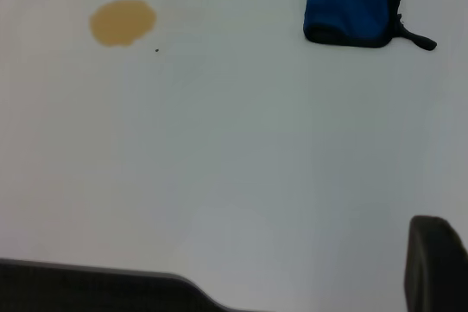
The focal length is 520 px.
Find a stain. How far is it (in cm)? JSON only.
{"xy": [122, 22], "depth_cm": 62.0}
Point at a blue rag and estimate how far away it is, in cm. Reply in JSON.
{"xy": [351, 7], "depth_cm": 61.2}
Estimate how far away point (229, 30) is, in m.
0.61
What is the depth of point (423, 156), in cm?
52.9
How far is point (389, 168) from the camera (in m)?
0.52
